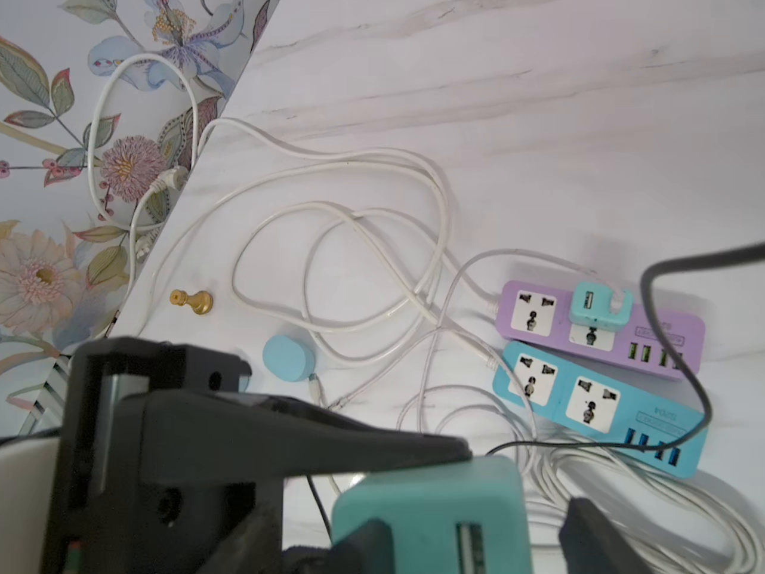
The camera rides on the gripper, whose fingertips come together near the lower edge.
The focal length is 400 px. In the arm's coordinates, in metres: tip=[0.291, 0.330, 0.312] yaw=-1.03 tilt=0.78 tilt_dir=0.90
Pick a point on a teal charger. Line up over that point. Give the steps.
Teal charger: pixel (453, 514)
Going straight down, the gripper lands at: (414, 531)
Offset right in the image: about 0.009 m
Offset up in the image: about 0.004 m
Image right, in the arm's axes = (cos(yaw), sin(yaw)) = (cos(-1.03), sin(-1.03)) = (0.515, -0.857)
Image up, in the arm's axes = (-sin(yaw), cos(yaw)) = (0.857, 0.515)
Move = offset right * image right + offset up * image up = 0.009 * (0.515, -0.857) + 0.004 * (0.857, 0.515) = (0.008, -0.006) m
New position = tip + move = (0.291, 0.330) + (0.008, -0.006) = (0.299, 0.324) m
Distance to move = sqrt(0.008^2 + (-0.006)^2) = 0.010 m
Lined up before the move (within 0.02 m)? 0.010 < 0.02, so yes
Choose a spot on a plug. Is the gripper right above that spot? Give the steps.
Plug: pixel (597, 310)
Going straight down, the gripper lands at: (414, 531)
Offset right in the image: about 0.068 m
Offset up in the image: about 0.098 m
Image right, in the arm's axes = (cos(yaw), sin(yaw)) = (cos(-1.03), sin(-1.03)) = (0.515, -0.857)
Image up, in the arm's axes = (-sin(yaw), cos(yaw)) = (0.857, 0.515)
Move = offset right * image right + offset up * image up = 0.068 * (0.515, -0.857) + 0.098 * (0.857, 0.515) = (0.119, -0.008) m
New position = tip + move = (0.291, 0.330) + (0.119, -0.008) = (0.410, 0.322) m
Distance to move = sqrt(0.119^2 + (-0.008)^2) = 0.119 m
Lined up (within 0.02 m)? 0.119 >= 0.02, so no
